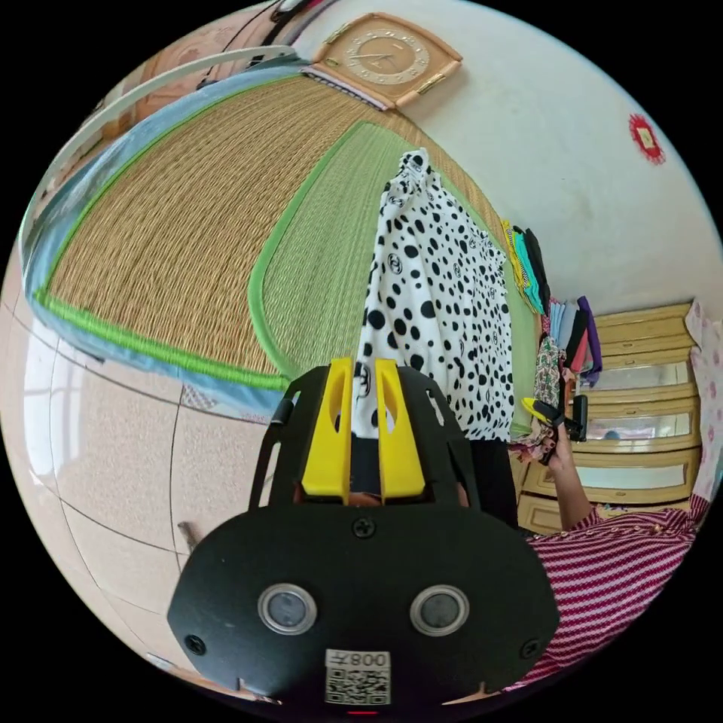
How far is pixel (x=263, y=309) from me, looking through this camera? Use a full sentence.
The z-distance from the camera to pixel (x=263, y=309) is 9.4 inches.

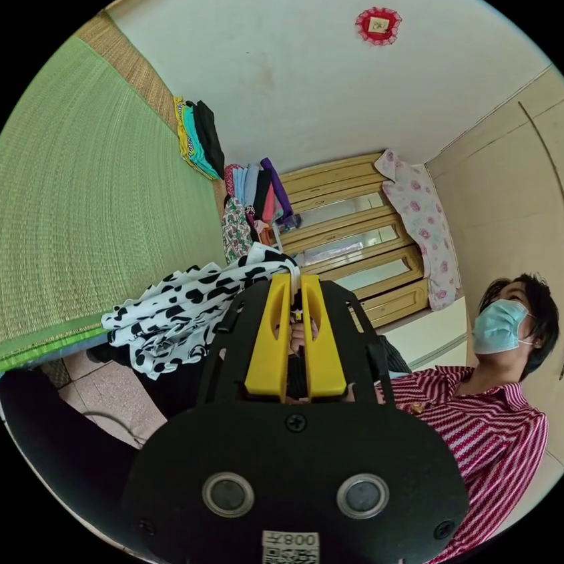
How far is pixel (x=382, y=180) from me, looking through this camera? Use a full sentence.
The z-distance from the camera to pixel (x=382, y=180) is 73.8 inches.

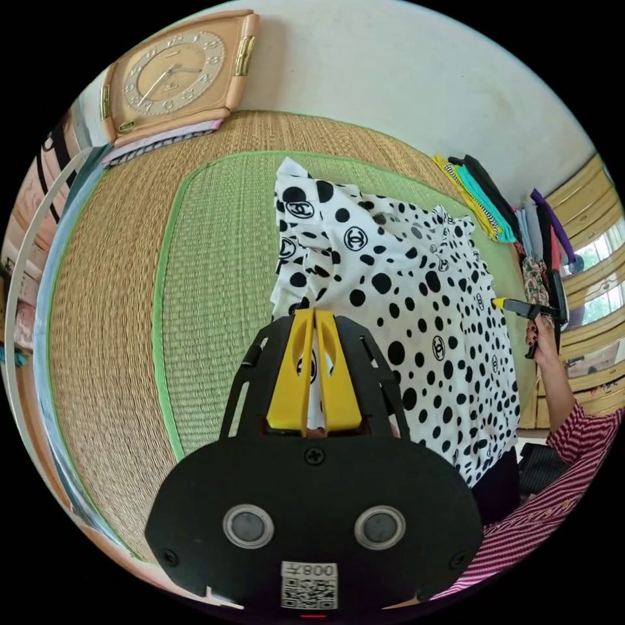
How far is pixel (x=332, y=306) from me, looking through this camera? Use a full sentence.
The z-distance from the camera to pixel (x=332, y=306) is 9.7 inches.

